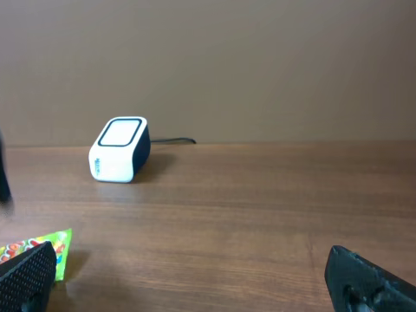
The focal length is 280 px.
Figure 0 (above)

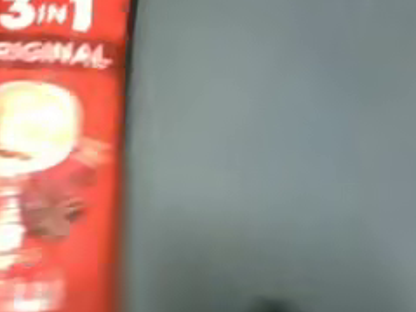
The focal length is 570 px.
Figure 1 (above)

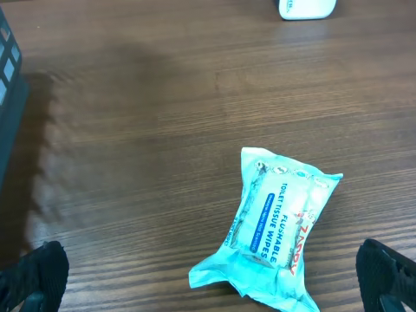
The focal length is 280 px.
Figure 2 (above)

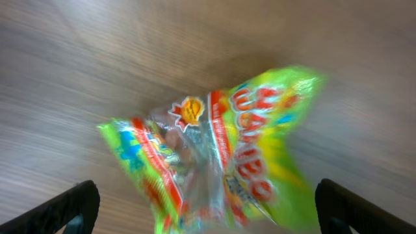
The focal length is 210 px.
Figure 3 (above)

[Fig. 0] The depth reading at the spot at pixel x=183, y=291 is 30 cm.
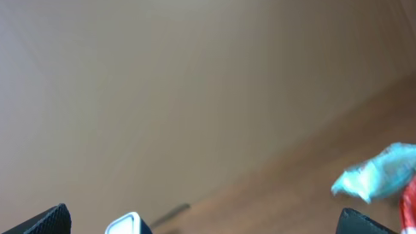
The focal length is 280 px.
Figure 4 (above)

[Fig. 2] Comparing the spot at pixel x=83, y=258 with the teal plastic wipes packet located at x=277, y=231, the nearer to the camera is the teal plastic wipes packet located at x=277, y=231.
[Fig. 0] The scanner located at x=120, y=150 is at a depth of 50 cm.
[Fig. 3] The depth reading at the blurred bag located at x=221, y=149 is 16 cm.
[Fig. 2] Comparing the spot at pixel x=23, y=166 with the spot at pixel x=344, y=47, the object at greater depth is the spot at pixel x=344, y=47.
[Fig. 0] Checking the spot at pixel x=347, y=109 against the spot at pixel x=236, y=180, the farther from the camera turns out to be the spot at pixel x=347, y=109.
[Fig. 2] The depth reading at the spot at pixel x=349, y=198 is 24 cm.
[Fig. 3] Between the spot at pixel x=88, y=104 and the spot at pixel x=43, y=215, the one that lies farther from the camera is the spot at pixel x=88, y=104.
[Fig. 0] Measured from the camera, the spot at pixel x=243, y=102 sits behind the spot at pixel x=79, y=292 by 30 cm.
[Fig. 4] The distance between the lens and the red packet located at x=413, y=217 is 32 cm.
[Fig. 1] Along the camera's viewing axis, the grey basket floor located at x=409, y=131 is 12 cm out.
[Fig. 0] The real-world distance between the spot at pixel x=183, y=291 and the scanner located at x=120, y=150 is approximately 28 cm.
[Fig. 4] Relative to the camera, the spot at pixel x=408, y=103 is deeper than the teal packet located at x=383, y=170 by 18 cm.
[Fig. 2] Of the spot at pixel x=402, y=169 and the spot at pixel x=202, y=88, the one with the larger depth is the spot at pixel x=202, y=88.
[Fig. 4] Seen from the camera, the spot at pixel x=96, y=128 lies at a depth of 62 cm.
